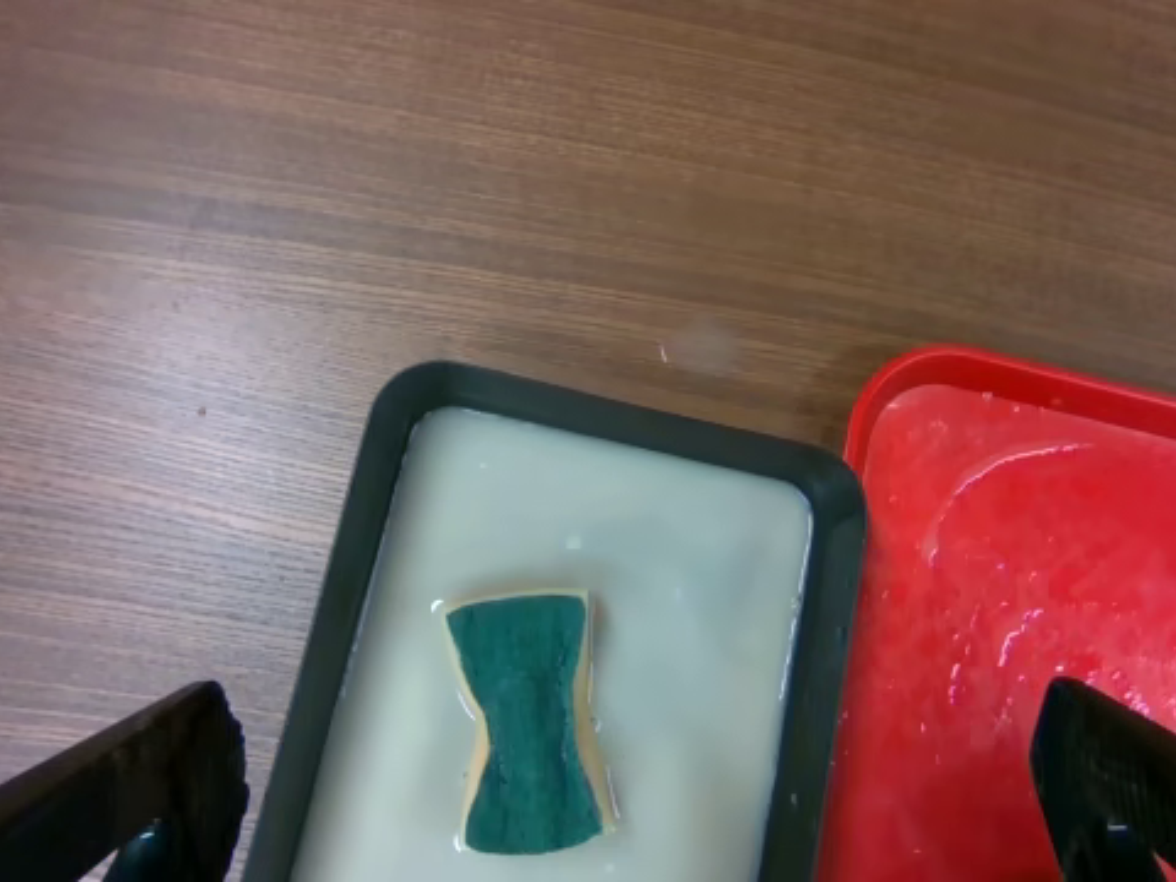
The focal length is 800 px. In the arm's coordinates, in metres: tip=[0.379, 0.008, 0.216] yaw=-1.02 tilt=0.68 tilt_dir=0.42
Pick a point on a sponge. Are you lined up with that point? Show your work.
Sponge: pixel (535, 795)
Going straight down, the gripper lands at: (578, 651)
Gap right in the picture ≈ -0.015 m
Gap up in the picture ≈ -0.049 m
Picture right, in the arm's axes = (cos(yaw), sin(yaw)) = (cos(-1.02), sin(-1.02)) = (0.523, -0.852)
Picture up, in the arm's axes = (-sin(yaw), cos(yaw)) = (0.852, 0.523)
Move = gap right · picture right + gap up · picture up = -0.015 · (0.523, -0.852) + (-0.049) · (0.852, 0.523) = (-0.050, -0.013) m
New position = tip + move = (0.379, 0.008) + (-0.050, -0.013) = (0.329, -0.005) m
Distance to move = √((-0.050)² + (-0.013)²) = 0.052 m
Lined up (within 0.02 m)? 0.052 ≥ 0.02, so no
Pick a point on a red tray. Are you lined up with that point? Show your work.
Red tray: pixel (1145, 542)
Going straight down, the gripper lands at: (578, 651)
Gap right in the picture ≈ 0.248 m
Gap up in the picture ≈ 0.045 m
Picture right, in the arm's axes = (cos(yaw), sin(yaw)) = (cos(-1.02), sin(-1.02)) = (0.523, -0.852)
Picture up, in the arm's axes = (-sin(yaw), cos(yaw)) = (0.852, 0.523)
Move = gap right · picture right + gap up · picture up = 0.248 · (0.523, -0.852) + 0.045 · (0.852, 0.523) = (0.168, -0.188) m
New position = tip + move = (0.379, 0.008) + (0.168, -0.188) = (0.547, -0.180) m
Distance to move = √(0.168² + (-0.188)²) = 0.252 m
Lined up (within 0.02 m)? 0.252 ≥ 0.02, so no
